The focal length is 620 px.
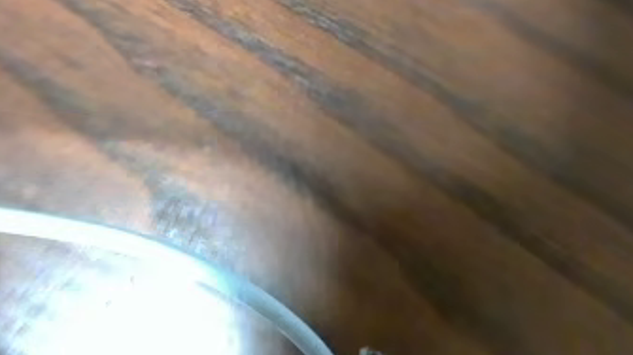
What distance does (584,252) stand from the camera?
10.0 cm

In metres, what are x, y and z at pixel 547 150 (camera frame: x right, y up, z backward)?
(0.038, 0.004, -0.100)

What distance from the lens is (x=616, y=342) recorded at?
0.100 metres

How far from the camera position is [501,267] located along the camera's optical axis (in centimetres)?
10.1

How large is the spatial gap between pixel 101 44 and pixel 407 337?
0.072 meters

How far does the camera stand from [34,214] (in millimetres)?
107

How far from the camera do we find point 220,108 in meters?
0.104

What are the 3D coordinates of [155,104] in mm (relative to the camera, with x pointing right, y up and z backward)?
(-27, 12, -105)

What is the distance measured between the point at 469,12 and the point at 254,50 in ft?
0.118

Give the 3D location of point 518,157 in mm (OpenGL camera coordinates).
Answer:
(33, 3, -100)

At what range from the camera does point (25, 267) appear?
10.8 cm

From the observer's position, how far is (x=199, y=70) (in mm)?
104

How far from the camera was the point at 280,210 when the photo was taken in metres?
0.104

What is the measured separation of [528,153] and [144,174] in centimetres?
6.4

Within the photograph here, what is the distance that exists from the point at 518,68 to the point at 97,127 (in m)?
0.071

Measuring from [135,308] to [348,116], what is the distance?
0.050 meters

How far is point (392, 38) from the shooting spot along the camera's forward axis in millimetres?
102

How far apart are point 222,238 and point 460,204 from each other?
41 mm
